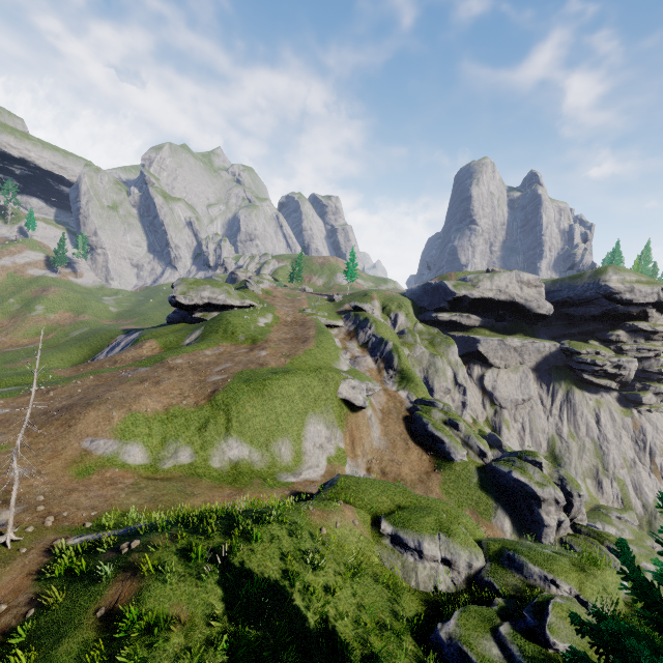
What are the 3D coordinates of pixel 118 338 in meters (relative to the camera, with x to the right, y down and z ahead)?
(-37.11, 1.17, 57.78)

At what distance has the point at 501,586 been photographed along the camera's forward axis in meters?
15.2

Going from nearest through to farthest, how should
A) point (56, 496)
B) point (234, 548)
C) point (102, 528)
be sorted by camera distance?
point (234, 548) < point (102, 528) < point (56, 496)

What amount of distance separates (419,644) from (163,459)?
59.5 ft

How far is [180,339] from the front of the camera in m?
44.0

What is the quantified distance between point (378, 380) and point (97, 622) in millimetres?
34377

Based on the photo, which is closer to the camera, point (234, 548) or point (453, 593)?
point (234, 548)

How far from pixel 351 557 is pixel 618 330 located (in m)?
70.1

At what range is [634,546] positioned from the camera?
45719 mm

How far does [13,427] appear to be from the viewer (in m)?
21.9

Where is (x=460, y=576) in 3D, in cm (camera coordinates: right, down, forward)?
(630, 1196, 1619)

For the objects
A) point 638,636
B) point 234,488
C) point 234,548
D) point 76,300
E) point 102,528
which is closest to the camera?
point 638,636

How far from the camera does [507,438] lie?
56.2m

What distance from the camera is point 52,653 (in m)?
9.52

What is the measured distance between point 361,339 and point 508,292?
3221 centimetres

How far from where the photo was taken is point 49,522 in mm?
15195

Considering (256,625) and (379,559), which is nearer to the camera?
(256,625)

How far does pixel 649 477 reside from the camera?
55188 mm

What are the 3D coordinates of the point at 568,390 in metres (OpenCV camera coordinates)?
(43.40, 10.73, 60.78)

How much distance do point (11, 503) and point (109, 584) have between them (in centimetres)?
623

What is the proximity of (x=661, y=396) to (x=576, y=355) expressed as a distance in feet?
65.4

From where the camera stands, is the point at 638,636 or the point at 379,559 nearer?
the point at 638,636

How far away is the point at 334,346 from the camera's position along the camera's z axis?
141 feet
